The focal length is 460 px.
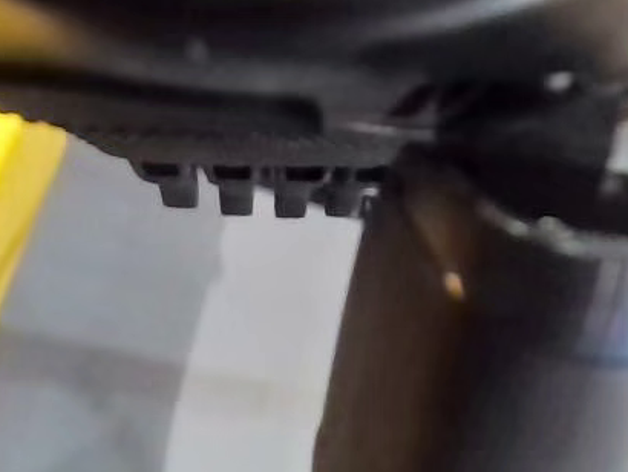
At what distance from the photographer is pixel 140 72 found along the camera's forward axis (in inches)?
1.86

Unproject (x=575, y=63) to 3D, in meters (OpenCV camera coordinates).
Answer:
(0.027, -0.018, 0.051)

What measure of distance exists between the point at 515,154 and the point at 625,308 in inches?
0.78

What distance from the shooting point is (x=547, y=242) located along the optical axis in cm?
4.6

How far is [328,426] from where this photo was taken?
71 millimetres

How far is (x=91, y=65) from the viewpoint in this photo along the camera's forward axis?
47 mm

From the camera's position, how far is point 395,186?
0.06m

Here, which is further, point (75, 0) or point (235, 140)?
point (235, 140)

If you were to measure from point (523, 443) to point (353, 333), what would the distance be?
0.080ft

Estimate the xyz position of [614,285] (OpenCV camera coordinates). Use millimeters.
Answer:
(28, 5, 45)

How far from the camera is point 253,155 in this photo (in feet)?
0.24

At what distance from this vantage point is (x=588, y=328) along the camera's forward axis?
45mm

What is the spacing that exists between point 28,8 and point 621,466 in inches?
2.87

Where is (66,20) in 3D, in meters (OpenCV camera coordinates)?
(-0.024, -0.021, 0.043)

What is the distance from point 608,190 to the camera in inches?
2.09

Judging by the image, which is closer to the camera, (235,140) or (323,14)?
(323,14)

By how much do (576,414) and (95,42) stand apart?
5.9cm

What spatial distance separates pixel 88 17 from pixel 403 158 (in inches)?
1.53

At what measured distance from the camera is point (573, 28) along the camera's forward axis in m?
0.05
